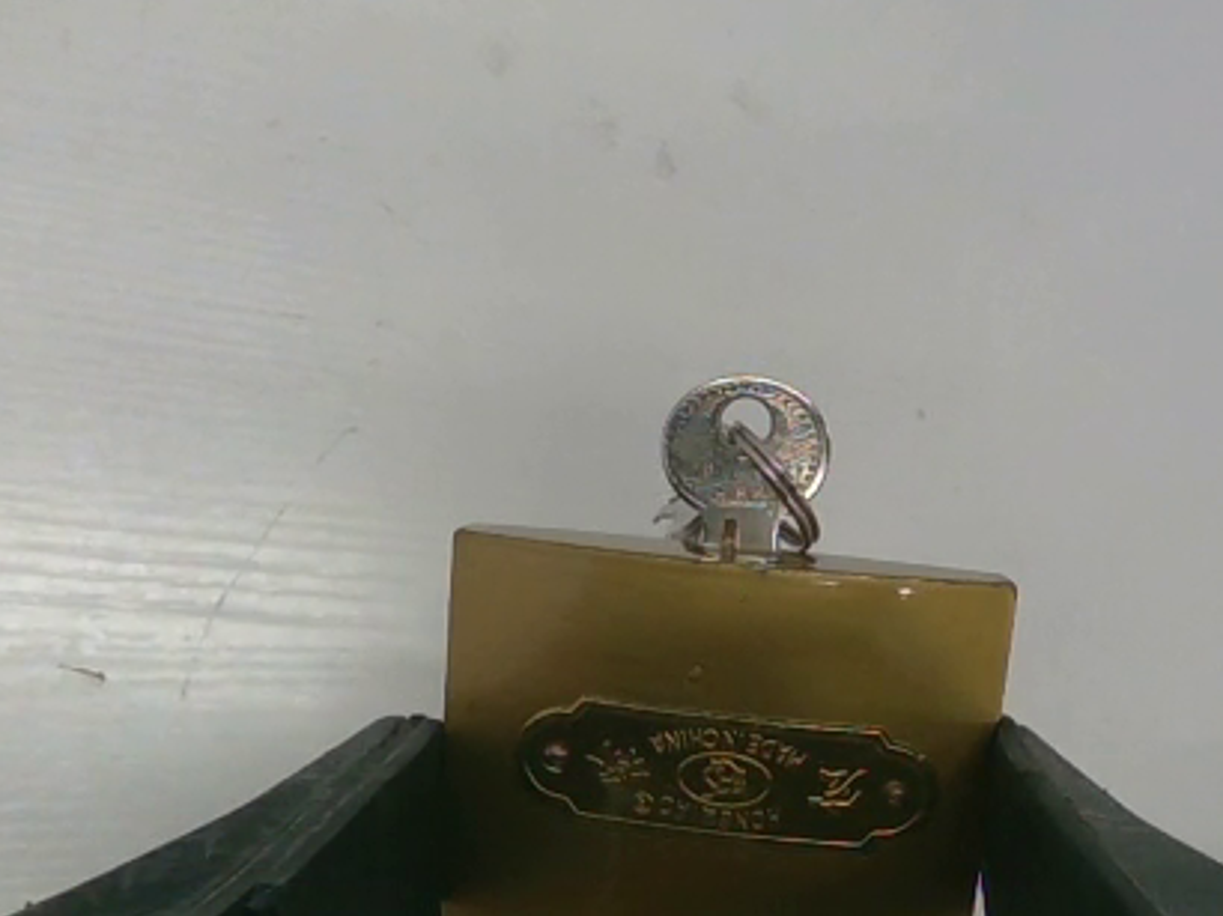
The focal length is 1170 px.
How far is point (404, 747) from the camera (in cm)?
12.8
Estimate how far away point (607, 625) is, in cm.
13.6
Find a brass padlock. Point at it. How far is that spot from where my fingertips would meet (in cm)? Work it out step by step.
Where the fingertips would meet: at (716, 738), depth ≈ 15.0 cm
Brass padlock: at (723, 732), depth ≈ 13.6 cm
Forward = object depth - fingertip depth = 13.6 - 15.0 = -1.4 cm
Right of the fingertips ≈ 0.1 cm
Down from the fingertips ≈ -0.2 cm
Distance = √(forward² + right² + down²) = √((-1.4)² + 0.1² + (-0.2)²) = 1.4 cm
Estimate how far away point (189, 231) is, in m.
0.252
